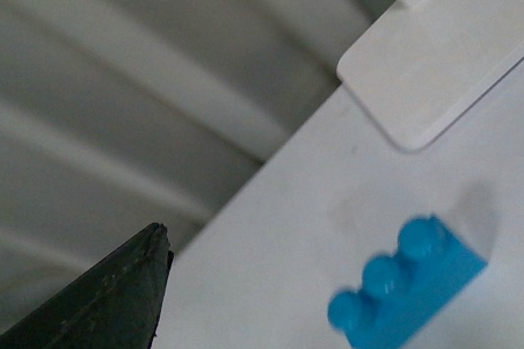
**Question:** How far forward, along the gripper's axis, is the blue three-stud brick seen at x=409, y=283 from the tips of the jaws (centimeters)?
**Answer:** About 13.4 centimeters along the axis.

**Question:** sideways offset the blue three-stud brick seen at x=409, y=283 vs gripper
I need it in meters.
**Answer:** Just about 0.053 meters right.

